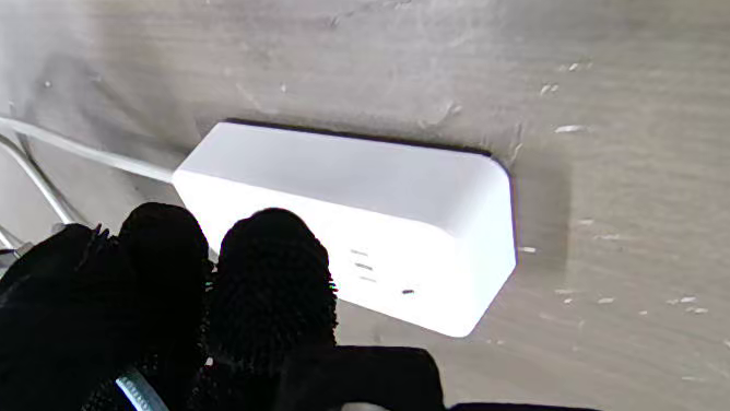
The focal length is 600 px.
<question>Is the spot at pixel x=550, y=116 or the spot at pixel x=152, y=93 the nearer one?</question>
<answer>spot at pixel x=550, y=116</answer>
<question>camera to the spot at pixel x=95, y=195 distance pls
In mm, please. Just the number.</question>
<answer>354</answer>
<question>how far is the spot at pixel x=543, y=274 from the spot at pixel x=576, y=10 in real life
In mm, please. Just the number.</question>
<answer>84</answer>
<question>Which is further off, the spot at pixel x=443, y=42 or the spot at pixel x=95, y=55?</question>
<answer>spot at pixel x=95, y=55</answer>
<question>Along the viewing direction, how far away is the spot at pixel x=543, y=274? In mm, please. Just the number.</question>
<answer>197</answer>
<question>What's the 3D distance the spot at pixel x=152, y=93 to the spot at pixel x=550, y=116? In mm, please. Just the number.</question>
<answer>157</answer>
<question>camera to the spot at pixel x=576, y=10 distance pls
In mm, please. Just the number.</question>
<answer>141</answer>
<question>Distance, the spot at pixel x=95, y=195 to the spot at pixel x=443, y=42? In mm, please. Just the number.</question>
<answer>270</answer>
